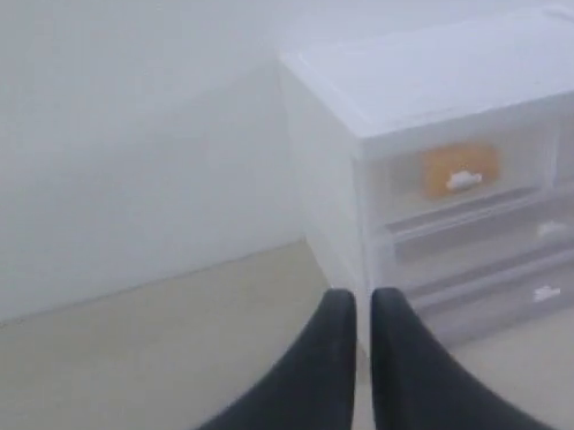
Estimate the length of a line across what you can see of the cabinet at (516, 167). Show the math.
True size ≈ 34.3 cm
Endpoints: (495, 12), (536, 314)
Size in pixels = √((536 - 495)² + (314 - 12)²) = 305 px
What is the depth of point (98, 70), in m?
0.546
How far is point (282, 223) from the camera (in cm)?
69.8
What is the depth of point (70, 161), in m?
0.578
